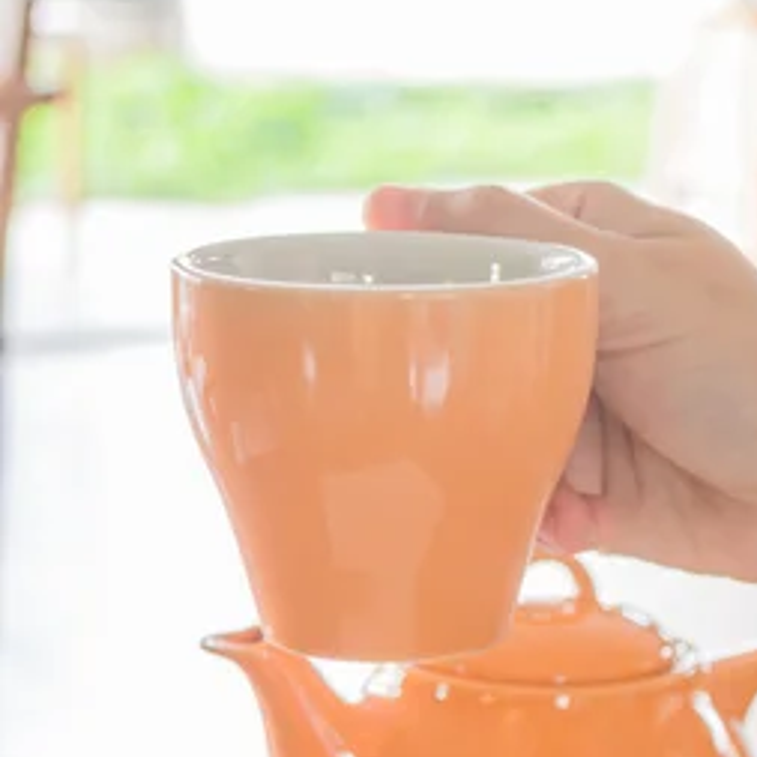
- the teapot lid depth (from camera) (inches): 40.1
- the orange cup depth from viewpoint (inches): 32.7
- camera range to the surface at (x=695, y=752) (inches): 39.8
- more remote of the surface at (x=486, y=716) and the surface at (x=369, y=569): surface at (x=486, y=716)
- distance between the orange cup at (x=384, y=426) and the teapot lid at (x=572, y=641) (inches): 7.9
- d(the surface at (x=486, y=716), the surface at (x=695, y=752)) (inches): 2.2
- the surface at (x=740, y=375) camera range (inches): 39.4
